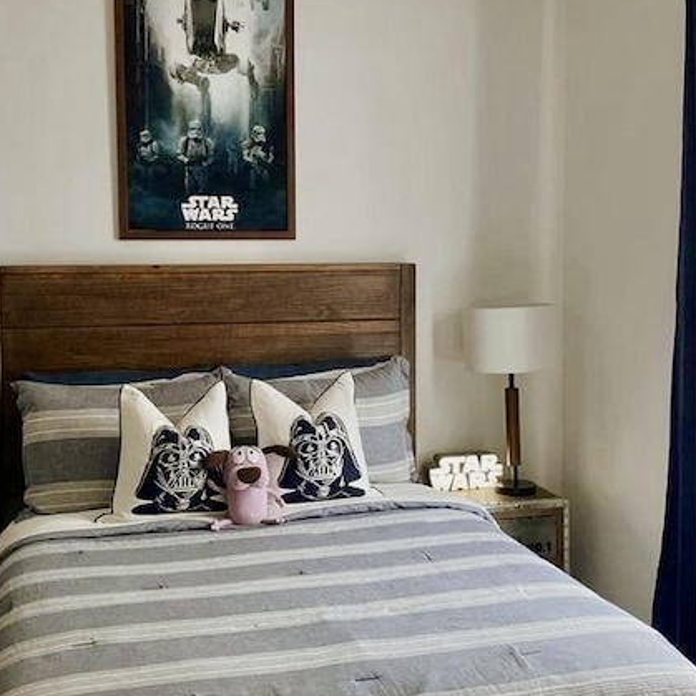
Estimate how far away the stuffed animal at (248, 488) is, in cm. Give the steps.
Endpoints: (206, 457), (289, 457)
Physical size ≈ 24.8 cm
Size in the image = 289 - 206 = 83 px
Focal length ≈ 1060 px
Distance from the camera = focal length × physical size / size in the image = 1060 × 24.8 / 83 = 316.7 cm
